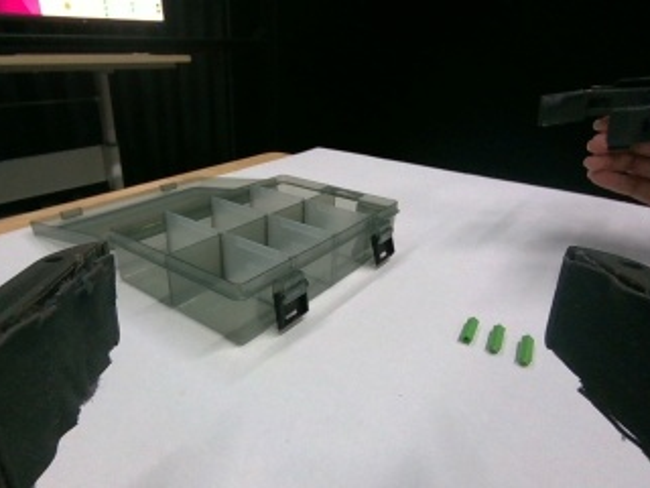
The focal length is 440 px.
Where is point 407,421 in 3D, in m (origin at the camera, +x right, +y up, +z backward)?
(0.039, -0.084, -0.212)

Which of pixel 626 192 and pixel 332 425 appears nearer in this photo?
pixel 332 425

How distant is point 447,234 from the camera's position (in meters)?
0.428

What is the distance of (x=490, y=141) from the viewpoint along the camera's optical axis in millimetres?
790

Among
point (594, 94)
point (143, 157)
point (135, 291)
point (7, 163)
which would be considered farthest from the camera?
point (143, 157)

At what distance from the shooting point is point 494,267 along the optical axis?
37.0 cm

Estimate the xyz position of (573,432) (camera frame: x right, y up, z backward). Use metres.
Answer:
(0.116, -0.088, -0.215)

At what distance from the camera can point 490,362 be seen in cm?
25.8

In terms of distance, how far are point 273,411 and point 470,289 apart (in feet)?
0.606

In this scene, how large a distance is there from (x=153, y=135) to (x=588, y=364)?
2646 millimetres

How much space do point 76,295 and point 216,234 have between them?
0.233 m

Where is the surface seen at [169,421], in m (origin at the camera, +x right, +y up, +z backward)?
(-0.073, -0.083, -0.200)

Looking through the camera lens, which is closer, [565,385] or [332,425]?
[332,425]

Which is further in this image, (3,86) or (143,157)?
(143,157)

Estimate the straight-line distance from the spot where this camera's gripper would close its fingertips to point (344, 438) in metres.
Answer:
0.119

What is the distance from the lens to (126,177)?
7.855ft

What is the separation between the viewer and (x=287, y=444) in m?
0.195

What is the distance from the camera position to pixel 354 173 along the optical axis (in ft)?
2.006

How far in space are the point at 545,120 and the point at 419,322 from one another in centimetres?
21.5

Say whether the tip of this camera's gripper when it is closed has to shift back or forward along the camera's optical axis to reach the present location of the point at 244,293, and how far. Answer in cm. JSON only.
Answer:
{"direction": "forward", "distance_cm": 12.6}

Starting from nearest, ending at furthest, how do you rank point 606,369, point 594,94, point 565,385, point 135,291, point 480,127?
1. point 606,369
2. point 565,385
3. point 135,291
4. point 594,94
5. point 480,127

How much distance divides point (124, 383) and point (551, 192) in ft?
1.763

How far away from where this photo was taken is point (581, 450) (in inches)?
8.11

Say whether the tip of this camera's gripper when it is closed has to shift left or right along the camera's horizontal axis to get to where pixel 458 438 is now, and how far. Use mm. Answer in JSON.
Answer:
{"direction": "right", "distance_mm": 60}

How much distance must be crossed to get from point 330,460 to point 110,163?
1878 millimetres

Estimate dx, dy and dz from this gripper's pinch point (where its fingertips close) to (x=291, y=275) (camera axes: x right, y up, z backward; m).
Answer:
(-0.021, -0.012, -0.154)

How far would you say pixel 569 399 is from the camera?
235 millimetres
